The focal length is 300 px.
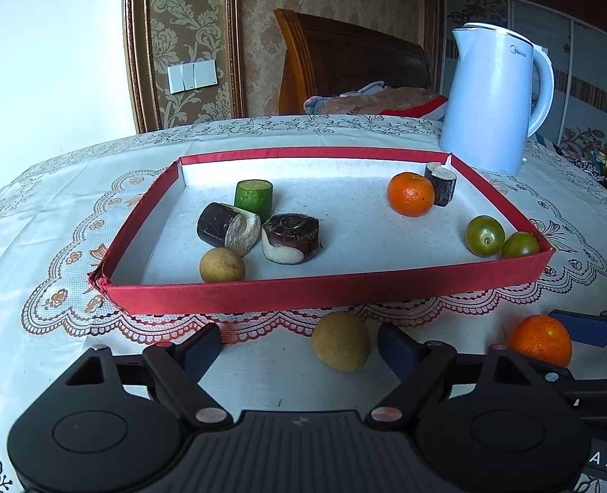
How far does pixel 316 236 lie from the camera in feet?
0.66

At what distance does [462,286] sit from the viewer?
6.92 inches

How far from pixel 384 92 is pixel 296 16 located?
58.0 centimetres

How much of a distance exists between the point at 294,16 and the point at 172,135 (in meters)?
0.91

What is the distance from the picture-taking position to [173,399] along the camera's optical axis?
6.3 cm

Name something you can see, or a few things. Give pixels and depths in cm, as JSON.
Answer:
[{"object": "red tray", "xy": [323, 292], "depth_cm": 16.2}, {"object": "wooden headboard", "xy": [351, 59], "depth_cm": 128.6}, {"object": "loose longan", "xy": [341, 342], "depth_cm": 13.4}]

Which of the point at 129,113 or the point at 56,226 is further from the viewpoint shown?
the point at 129,113

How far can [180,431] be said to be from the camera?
5.0 centimetres

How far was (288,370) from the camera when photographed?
5.67 inches

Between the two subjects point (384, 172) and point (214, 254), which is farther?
point (384, 172)

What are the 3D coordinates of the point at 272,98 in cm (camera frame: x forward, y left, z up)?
(115.4, 12.7, 62.7)

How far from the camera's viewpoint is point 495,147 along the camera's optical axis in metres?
0.36

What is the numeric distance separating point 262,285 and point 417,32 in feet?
9.44

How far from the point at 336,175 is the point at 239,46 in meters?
0.88

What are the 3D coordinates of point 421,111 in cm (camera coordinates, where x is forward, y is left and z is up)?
(128.9, -58.1, 66.8)

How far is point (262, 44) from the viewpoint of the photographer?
38.73 inches

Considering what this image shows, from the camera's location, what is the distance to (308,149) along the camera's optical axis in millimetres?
307

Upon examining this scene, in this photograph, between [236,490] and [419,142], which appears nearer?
[236,490]
